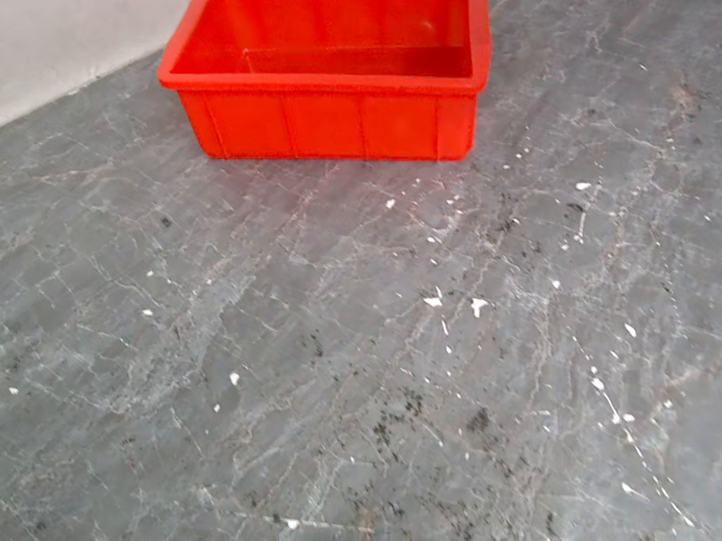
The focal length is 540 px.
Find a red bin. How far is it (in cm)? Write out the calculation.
Pixel: (262, 80)
Edges: (161, 61), (489, 61)
Size in the image = 489 - 161 = 328 px
Real size ≈ 20.1 cm
Distance = focal length * real size / size in the image = 540 * 20.1 / 328 = 33.1 cm
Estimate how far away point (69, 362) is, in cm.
29.2
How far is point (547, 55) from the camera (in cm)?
43.3
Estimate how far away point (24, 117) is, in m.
0.417
